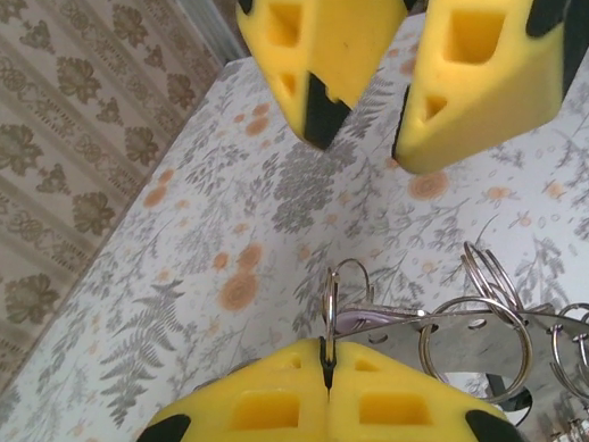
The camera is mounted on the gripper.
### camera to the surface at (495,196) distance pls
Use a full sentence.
The estimated depth of the surface at (495,196) from the camera is 388 millimetres.

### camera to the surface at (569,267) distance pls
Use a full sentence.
The estimated depth of the surface at (569,267) from the camera is 319 millimetres.

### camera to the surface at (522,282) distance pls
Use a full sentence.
The estimated depth of the surface at (522,282) from the camera is 328 millimetres.

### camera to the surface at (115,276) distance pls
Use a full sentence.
The estimated depth of the surface at (115,276) from the camera is 582 millimetres.

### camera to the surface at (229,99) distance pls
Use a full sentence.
The estimated depth of the surface at (229,99) from the camera is 753 millimetres.

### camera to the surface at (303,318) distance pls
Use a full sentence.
The estimated depth of the surface at (303,318) from the camera is 405 millimetres.

